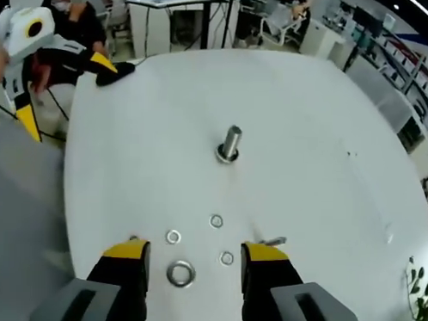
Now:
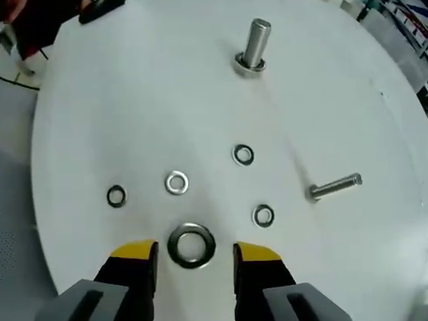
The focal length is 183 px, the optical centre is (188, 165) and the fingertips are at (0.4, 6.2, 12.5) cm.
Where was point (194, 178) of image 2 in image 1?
[183, 234]
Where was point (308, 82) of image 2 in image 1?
[275, 161]
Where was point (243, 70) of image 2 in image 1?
[221, 160]
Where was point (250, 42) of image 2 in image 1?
[227, 142]
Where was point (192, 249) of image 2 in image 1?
[181, 276]
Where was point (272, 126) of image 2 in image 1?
[238, 201]
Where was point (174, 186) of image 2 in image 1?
[171, 239]
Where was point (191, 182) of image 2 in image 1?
[182, 236]
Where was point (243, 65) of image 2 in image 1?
[221, 156]
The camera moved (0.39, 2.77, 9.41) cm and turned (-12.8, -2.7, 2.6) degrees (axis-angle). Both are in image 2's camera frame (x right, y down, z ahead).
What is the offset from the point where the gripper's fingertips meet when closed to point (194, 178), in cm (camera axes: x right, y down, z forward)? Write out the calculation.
Match in image 1: (183, 234)
Lens distortion: too large to triangulate
Estimated depth ≈ 14.4 cm
Right of the camera = (x − centre x) × depth ÷ focal length = (194 − 188) × 14.4 ÷ 183 = 0.5 cm
Down from the camera = (y − centre y) × depth ÷ focal length = (178 − 165) × 14.4 ÷ 183 = 1.0 cm
From the fingertips = (right, down, depth) − fingertips = (0.5, 1.0, 14.4) − (0.4, 6.2, 12.5) = (0.1, -5.2, 1.9) cm
Between the fingers? no
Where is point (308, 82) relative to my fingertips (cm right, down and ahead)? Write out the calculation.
Match in image 1: (275, 161)
Lens distortion: too large to triangulate
Estimated depth ≈ 17.9 cm
Right of the camera ≈ 15.5 cm
Down from the camera ≈ -10.7 cm
From the fingertips = (right, down, depth) − fingertips = (15.5, -10.7, 17.9) − (0.4, 6.2, 12.5) = (15.1, -16.9, 5.4) cm
Between the fingers? no
